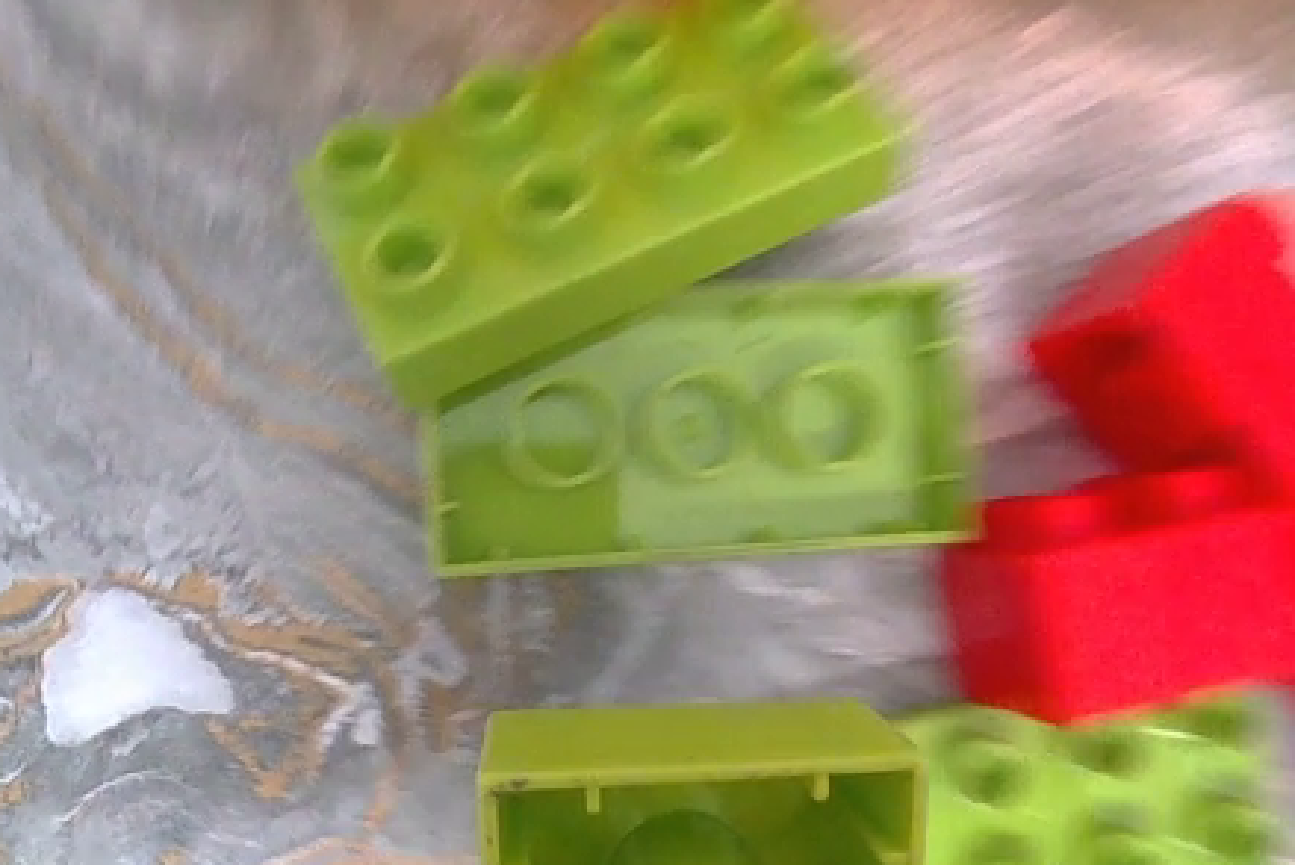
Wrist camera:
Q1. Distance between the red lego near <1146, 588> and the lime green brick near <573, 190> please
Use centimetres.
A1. ~7.6cm

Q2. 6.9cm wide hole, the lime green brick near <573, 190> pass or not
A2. yes

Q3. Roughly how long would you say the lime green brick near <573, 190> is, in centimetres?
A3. ~6.1cm

